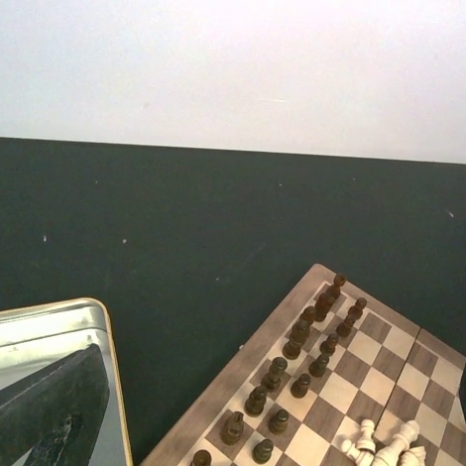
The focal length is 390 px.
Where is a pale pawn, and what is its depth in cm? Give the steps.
Location: (366, 442)
Opposite edges: (365, 419), (365, 449)
Size in pixels = 449 - 419 = 30 px
Physical size: about 2.5 cm
Depth = focal length * physical size / size in pixels = 390 * 2.5 / 30 = 32.5 cm
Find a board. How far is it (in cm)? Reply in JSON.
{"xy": [393, 375], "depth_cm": 39.5}
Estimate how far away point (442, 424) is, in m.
0.371
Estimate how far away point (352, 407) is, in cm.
36.2
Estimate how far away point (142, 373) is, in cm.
36.5
